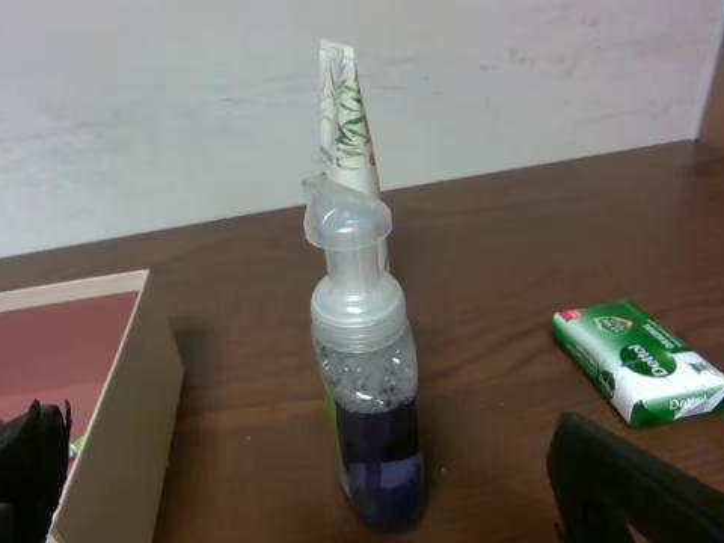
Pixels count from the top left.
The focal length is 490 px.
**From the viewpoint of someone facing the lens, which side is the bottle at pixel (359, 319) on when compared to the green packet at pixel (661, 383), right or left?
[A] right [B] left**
A

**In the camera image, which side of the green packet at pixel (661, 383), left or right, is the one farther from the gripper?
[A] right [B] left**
A

